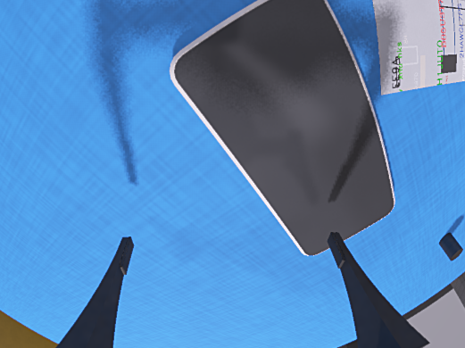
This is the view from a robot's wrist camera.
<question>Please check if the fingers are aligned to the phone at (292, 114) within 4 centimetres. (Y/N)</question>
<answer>N</answer>
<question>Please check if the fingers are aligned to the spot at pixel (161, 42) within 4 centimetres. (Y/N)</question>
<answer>N</answer>
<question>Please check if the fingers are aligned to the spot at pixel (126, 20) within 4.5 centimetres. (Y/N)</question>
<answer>N</answer>
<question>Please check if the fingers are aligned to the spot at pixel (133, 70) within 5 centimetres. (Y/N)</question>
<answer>N</answer>
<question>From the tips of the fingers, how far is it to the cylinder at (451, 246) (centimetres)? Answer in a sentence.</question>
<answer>Measured at the fingertips, my distance to the cylinder at (451, 246) is 23.1 centimetres.</answer>
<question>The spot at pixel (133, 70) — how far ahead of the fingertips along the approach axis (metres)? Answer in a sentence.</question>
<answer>Projected onto the approach axis, the distance from the fingertips to the spot at pixel (133, 70) comes to 0.026 metres.</answer>
